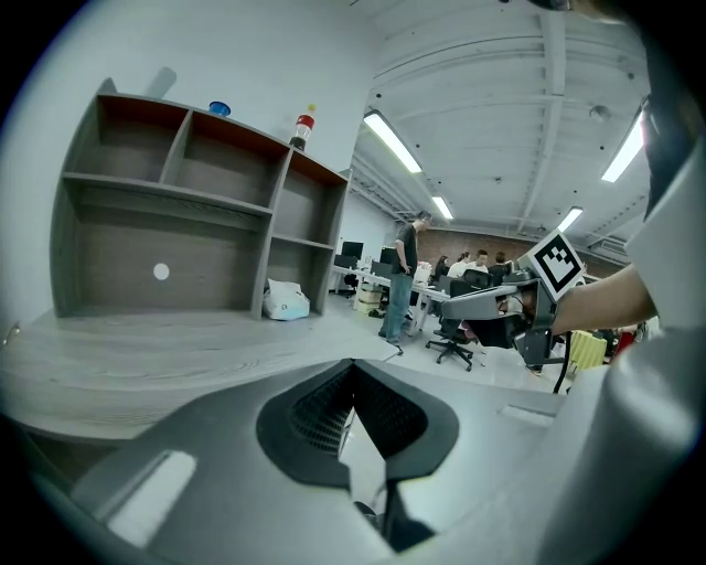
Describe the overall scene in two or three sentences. A gripper with dark, textured fingers faces a grey wooden desk with a shelf unit, which has a bottle with a red label and a blue object on top and a white bag in a lower compartment. To the right, an arm is next to another device bearing a black-and-white marker. Behind it is an open office with people, desks, chairs and bright ceiling lights.
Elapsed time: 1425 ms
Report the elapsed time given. The elapsed time is 1425 ms.
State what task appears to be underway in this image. Someone seems to be using hand-held grippers at a desk with shelves, perhaps to handle the items there.
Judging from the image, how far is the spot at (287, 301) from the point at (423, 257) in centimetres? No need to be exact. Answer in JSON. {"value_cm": 519}
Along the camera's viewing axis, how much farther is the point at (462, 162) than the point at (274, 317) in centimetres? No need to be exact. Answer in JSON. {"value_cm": 158}
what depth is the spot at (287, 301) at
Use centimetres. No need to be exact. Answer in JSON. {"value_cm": 54}
